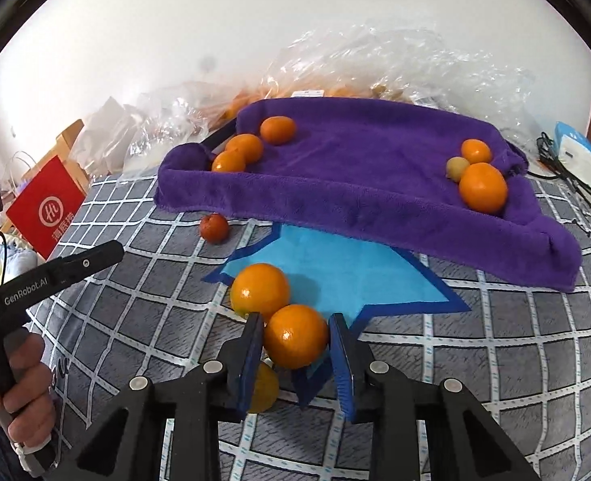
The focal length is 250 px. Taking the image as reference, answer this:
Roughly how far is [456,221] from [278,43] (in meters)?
0.446

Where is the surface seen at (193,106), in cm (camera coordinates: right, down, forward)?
(-16.0, -21.4, 33.1)

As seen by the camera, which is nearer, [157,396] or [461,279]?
[157,396]

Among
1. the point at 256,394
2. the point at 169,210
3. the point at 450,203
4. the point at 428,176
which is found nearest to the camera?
the point at 256,394

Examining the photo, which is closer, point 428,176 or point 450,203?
point 450,203

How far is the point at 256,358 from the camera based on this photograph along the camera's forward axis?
8.8 centimetres

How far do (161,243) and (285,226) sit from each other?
0.115 meters

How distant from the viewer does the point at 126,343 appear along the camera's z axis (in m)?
0.135

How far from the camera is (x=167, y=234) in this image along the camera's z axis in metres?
0.209

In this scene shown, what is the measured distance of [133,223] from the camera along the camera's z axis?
23.5 centimetres

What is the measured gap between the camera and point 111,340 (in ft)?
0.449

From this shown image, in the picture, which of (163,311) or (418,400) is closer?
(418,400)

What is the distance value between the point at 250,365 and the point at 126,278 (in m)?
0.164

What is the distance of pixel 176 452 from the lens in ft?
0.121

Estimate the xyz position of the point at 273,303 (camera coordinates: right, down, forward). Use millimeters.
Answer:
(-11, 32, 124)

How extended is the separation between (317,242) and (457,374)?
0.123 metres

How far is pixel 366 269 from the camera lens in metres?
0.152

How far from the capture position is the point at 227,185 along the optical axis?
187 millimetres

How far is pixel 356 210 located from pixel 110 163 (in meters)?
0.585

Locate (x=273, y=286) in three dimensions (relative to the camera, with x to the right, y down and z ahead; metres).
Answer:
(-0.011, 0.024, 0.126)

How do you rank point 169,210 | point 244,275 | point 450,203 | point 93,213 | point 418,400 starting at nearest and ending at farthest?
1. point 418,400
2. point 244,275
3. point 450,203
4. point 169,210
5. point 93,213

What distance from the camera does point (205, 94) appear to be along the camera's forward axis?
0.343 meters

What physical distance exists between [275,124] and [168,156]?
4.81 inches
